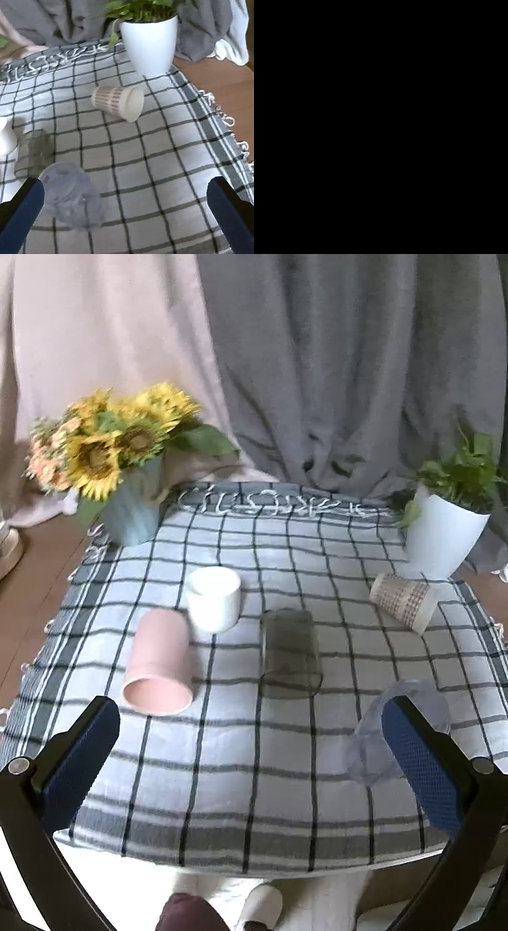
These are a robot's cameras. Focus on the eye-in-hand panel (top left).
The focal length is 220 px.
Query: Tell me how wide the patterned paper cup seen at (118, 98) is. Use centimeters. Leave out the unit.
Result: 6.3
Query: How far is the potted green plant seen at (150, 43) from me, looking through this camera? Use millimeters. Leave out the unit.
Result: 464
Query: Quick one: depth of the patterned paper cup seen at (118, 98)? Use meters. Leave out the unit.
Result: 0.414
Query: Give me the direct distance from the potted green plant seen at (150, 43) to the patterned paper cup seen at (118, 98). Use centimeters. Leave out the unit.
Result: 15.6
